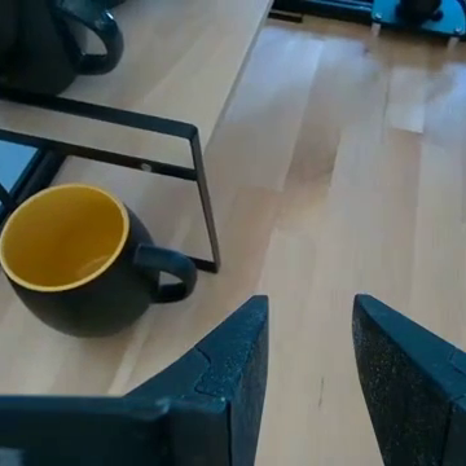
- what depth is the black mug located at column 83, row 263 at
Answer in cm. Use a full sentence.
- The black mug located at column 83, row 263 appears at a camera distance of 34.5 cm.
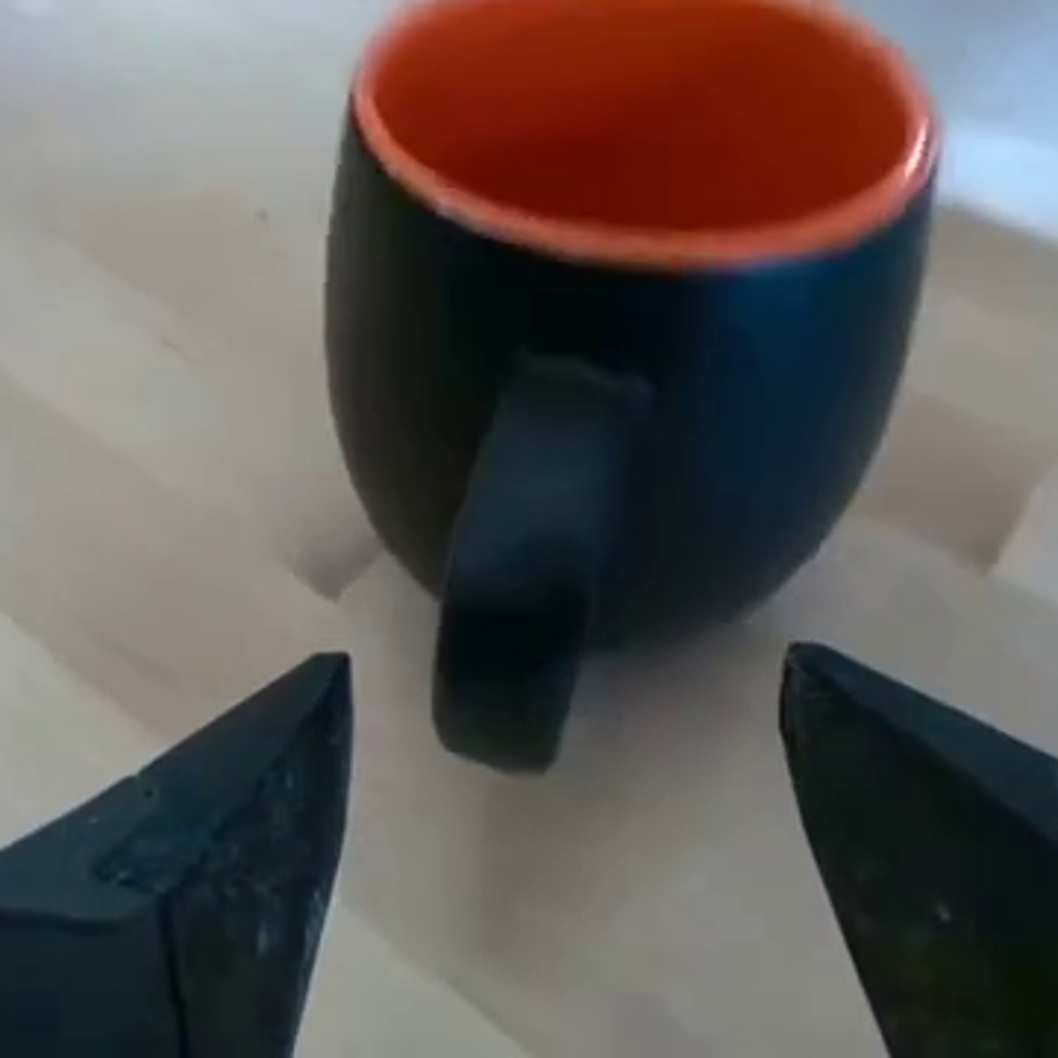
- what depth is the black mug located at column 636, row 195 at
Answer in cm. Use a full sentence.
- The black mug located at column 636, row 195 appears at a camera distance of 18.8 cm.
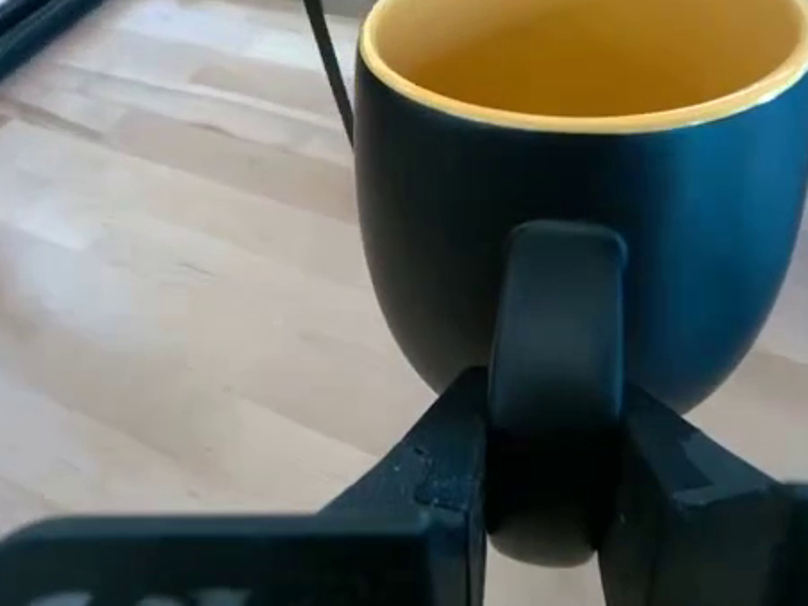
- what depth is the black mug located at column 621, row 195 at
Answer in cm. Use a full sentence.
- The black mug located at column 621, row 195 appears at a camera distance of 9.6 cm.
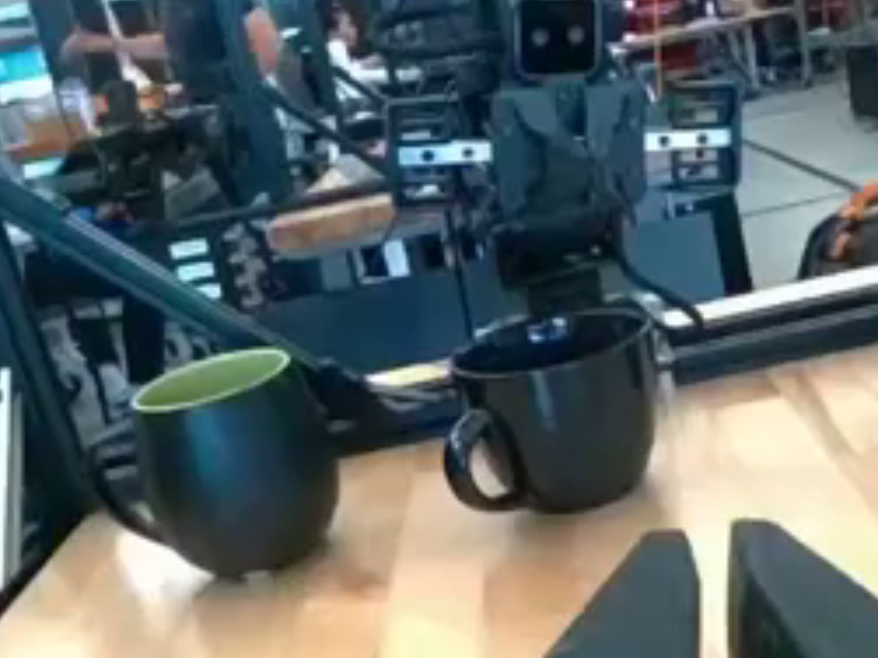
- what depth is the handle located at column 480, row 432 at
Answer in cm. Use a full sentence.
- The handle located at column 480, row 432 appears at a camera distance of 61.1 cm.
